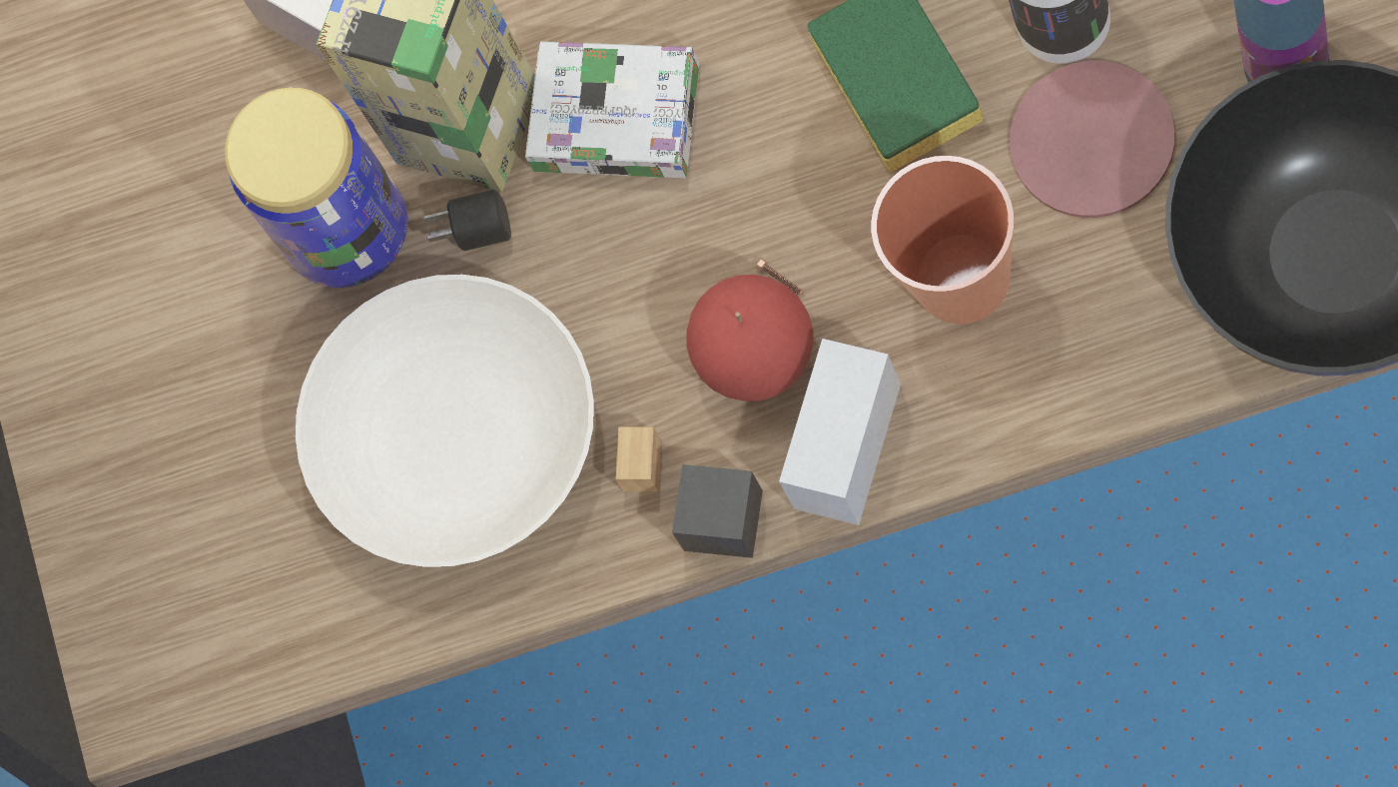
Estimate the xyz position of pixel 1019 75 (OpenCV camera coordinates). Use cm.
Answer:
(18.5, -18.4, 263.1)

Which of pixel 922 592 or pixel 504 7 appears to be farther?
pixel 922 592

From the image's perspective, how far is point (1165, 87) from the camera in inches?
102.89

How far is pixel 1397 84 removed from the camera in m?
2.529

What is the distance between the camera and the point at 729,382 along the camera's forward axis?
255.3 cm

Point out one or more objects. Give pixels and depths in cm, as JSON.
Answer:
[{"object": "box", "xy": [612, 109], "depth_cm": 263.8}, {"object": "bowl", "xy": [444, 420], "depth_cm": 262.3}]

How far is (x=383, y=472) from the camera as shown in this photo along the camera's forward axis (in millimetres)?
2620

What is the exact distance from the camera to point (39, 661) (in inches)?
101.39

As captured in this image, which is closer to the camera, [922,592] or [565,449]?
[565,449]

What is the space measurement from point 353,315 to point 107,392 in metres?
0.163

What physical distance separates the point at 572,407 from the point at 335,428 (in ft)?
0.459

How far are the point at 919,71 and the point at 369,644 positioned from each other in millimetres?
454

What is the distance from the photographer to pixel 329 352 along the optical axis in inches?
103.02

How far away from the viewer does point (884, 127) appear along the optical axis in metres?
2.606

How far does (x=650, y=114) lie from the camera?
2633mm

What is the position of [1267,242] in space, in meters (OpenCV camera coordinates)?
(0.321, -0.085, 2.571)

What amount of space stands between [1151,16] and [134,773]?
730mm

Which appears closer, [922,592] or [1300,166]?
[1300,166]
